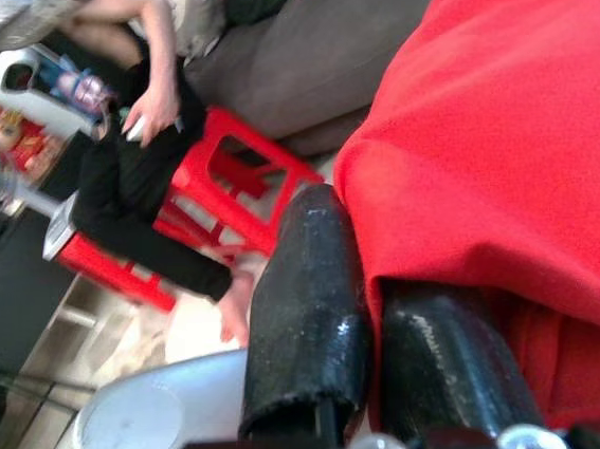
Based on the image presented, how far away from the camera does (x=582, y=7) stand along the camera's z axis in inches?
3.46

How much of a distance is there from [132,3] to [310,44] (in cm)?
37.3

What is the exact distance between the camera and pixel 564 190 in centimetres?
6.5

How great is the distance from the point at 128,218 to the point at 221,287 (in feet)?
0.908

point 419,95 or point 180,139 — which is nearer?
point 419,95

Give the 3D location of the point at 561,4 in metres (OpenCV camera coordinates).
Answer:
(0.058, -0.049, 0.093)

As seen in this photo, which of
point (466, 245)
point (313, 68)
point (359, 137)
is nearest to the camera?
point (466, 245)

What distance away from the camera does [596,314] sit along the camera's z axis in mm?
58

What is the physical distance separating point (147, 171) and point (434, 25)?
0.928 meters

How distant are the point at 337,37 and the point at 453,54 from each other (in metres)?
0.784

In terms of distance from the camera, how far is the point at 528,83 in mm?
72

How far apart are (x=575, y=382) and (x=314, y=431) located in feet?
0.133

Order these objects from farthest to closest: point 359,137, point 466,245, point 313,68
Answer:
1. point 313,68
2. point 359,137
3. point 466,245

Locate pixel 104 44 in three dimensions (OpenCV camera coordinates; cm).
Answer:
(-41.5, -38.2, 90.1)

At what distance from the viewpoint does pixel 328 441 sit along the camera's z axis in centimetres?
5.7

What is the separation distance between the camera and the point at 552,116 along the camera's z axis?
6.9 centimetres

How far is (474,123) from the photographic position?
72 mm

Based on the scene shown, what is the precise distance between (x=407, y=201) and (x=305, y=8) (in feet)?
2.989

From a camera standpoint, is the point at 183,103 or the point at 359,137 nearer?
the point at 359,137

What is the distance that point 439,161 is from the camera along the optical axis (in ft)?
0.234

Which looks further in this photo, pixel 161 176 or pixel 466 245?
pixel 161 176

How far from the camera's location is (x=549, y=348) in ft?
0.216

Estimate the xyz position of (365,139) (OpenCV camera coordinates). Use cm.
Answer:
(1.2, -1.6, 8.1)
